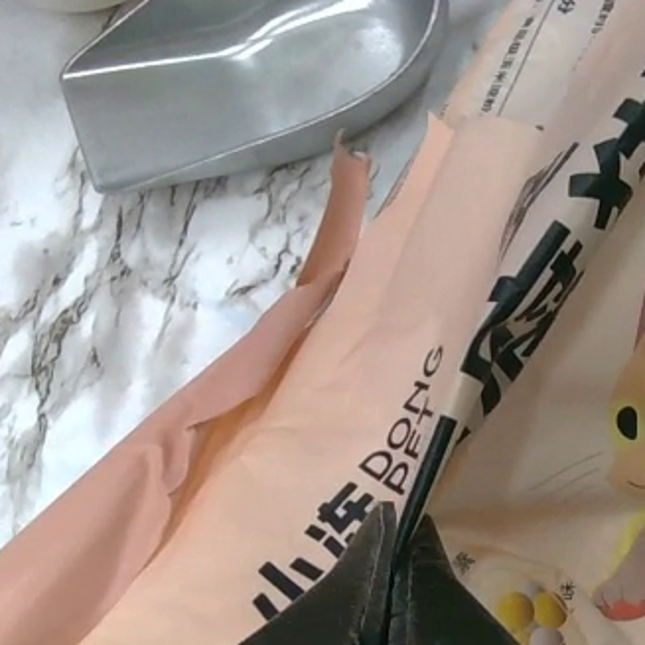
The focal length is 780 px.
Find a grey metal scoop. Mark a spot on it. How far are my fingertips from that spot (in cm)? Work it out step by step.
Where the fingertips would meet: pixel (400, 535), depth ~ 14.9 cm
Grey metal scoop: pixel (251, 58), depth ~ 29.0 cm
Forward = object depth - fingertip depth = 29.0 - 14.9 = 14.1 cm
Right of the fingertips ~ -6.2 cm
Down from the fingertips ~ -16.2 cm
Straight-line distance = sqrt(forward**2 + right**2 + down**2) = sqrt(14.1**2 + (-6.2)**2 + (-16.2)**2) = 22.4 cm
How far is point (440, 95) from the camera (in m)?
0.282
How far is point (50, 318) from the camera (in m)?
0.298
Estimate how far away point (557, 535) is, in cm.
15.9
